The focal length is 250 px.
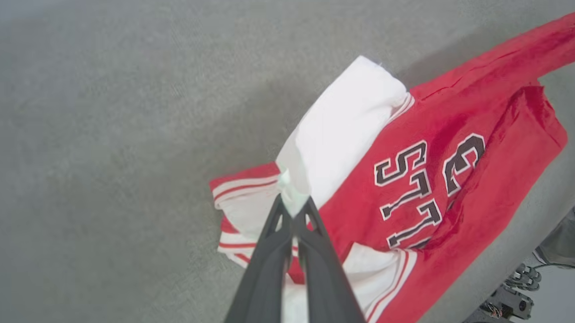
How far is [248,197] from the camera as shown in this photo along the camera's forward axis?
206mm

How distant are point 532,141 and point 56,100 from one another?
0.507 meters

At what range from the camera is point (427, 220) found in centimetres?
23.8

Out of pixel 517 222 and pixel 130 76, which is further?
pixel 517 222

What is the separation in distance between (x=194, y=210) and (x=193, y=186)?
0.067 ft

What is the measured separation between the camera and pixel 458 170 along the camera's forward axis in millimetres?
251

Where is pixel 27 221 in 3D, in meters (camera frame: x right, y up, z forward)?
(-0.204, -0.047, 0.191)

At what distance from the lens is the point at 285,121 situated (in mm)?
235

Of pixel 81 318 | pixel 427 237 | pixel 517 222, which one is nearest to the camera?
pixel 81 318

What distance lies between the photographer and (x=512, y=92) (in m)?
0.272

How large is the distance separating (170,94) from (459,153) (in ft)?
0.970

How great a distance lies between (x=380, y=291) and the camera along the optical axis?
0.213 meters

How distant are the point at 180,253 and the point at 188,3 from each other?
0.787ft

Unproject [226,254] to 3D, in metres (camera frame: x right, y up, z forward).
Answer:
(-0.050, -0.077, 0.206)

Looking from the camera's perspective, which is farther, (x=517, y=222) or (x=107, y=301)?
(x=517, y=222)

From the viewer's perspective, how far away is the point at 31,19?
22.2 cm

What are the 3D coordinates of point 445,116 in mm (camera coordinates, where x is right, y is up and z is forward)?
(166, 48, 246)

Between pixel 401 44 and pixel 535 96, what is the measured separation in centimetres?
18.4

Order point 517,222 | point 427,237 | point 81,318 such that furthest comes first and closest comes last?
point 517,222 → point 427,237 → point 81,318

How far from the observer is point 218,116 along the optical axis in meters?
0.226

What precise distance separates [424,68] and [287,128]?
0.590 feet

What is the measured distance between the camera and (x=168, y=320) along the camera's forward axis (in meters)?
0.197

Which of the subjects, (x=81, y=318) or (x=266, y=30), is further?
(x=266, y=30)
